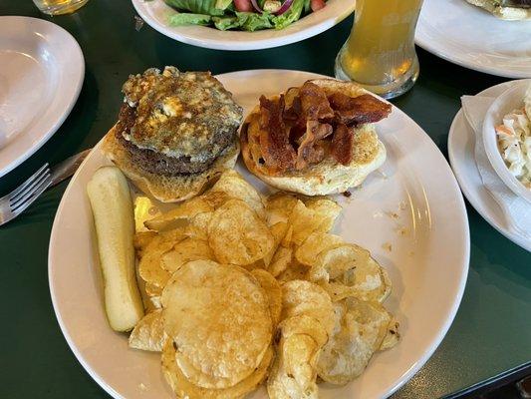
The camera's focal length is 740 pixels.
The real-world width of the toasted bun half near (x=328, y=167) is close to 0.099 m.
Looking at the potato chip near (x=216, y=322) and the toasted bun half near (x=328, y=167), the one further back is the toasted bun half.
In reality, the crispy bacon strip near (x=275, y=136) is 0.020 m wide.
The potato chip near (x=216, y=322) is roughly 0.063 m across.
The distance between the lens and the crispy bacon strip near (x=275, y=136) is 0.535 m.
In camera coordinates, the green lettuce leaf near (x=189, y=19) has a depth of 0.631 m.
